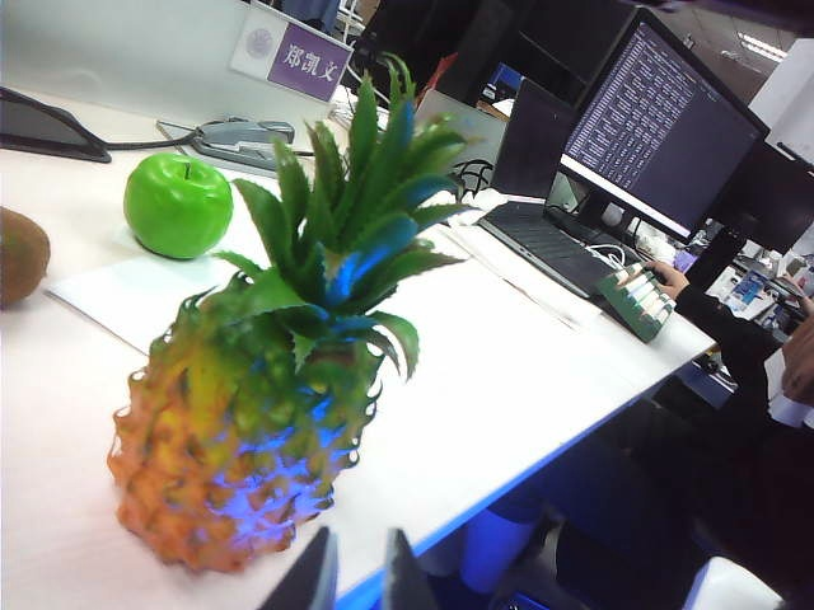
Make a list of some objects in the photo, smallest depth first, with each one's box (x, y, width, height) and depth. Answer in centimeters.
1. pineapple: [108, 57, 356, 515]; 21.3 cm
2. brown kiwi: [0, 207, 50, 101]; 31.9 cm
3. white paper sheet: [48, 170, 231, 183]; 39.5 cm
4. green apple: [123, 152, 110, 107]; 42.7 cm
5. black glasses: [0, 86, 111, 77]; 51.3 cm
6. purple and white name plate: [230, 3, 122, 99]; 74.7 cm
7. black laptop: [478, 79, 134, 220]; 113.4 cm
8. black computer monitor: [561, 9, 207, 234]; 142.3 cm

